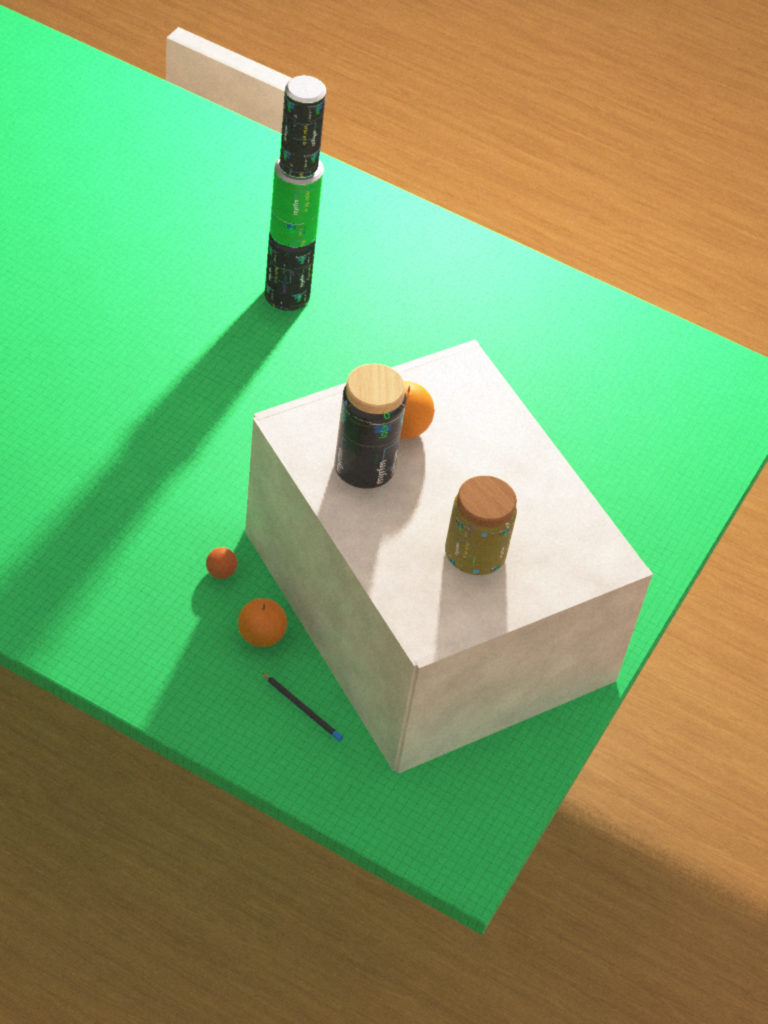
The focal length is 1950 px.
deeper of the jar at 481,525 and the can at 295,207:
the can
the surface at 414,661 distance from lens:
7 ft
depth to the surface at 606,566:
7 ft
